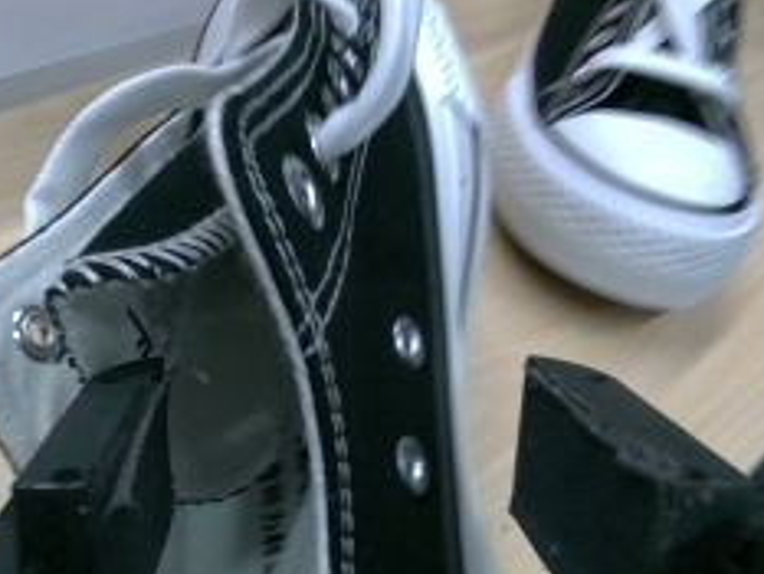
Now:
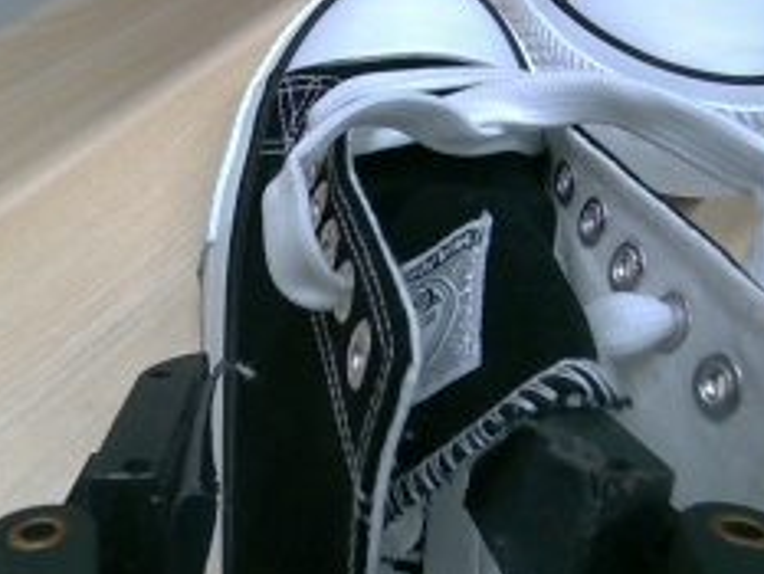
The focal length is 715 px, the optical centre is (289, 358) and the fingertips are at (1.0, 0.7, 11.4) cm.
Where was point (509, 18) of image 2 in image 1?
[498, 133]
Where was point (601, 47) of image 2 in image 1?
[574, 165]
